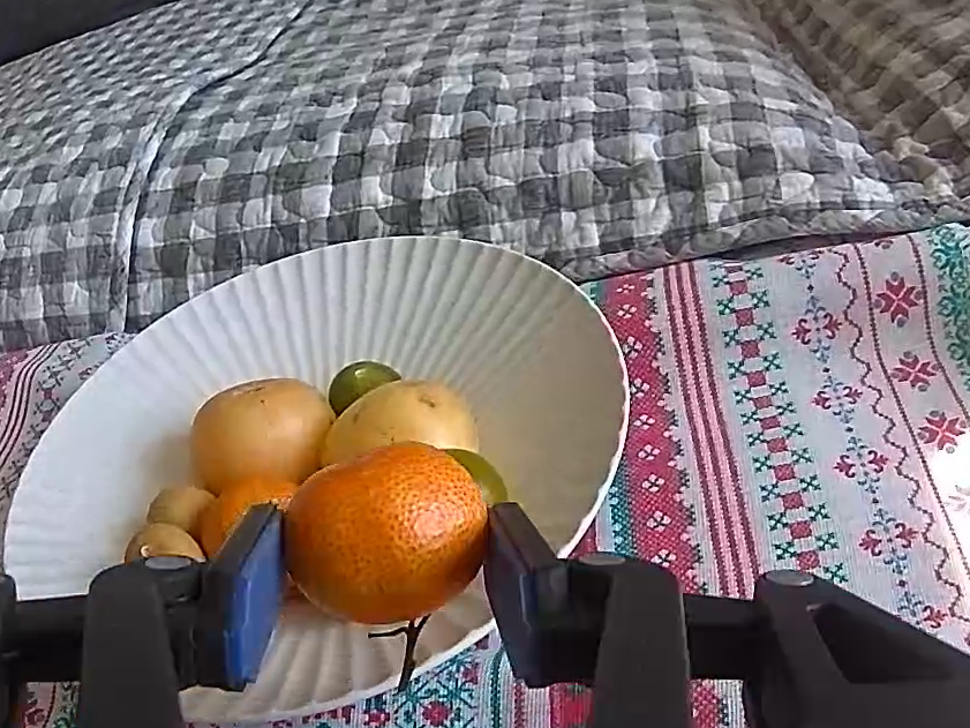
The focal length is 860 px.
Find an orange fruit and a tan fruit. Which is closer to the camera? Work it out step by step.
Orange fruit: at (386, 532), depth: about 12.9 cm
Tan fruit: at (412, 407), depth: about 25.3 cm
Depths: 12.9 < 25.3
Answer: orange fruit
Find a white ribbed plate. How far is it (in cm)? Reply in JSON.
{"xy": [482, 319], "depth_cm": 30.8}
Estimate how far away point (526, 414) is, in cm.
27.0
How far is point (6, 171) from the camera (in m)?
0.505
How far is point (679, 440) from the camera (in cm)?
26.7
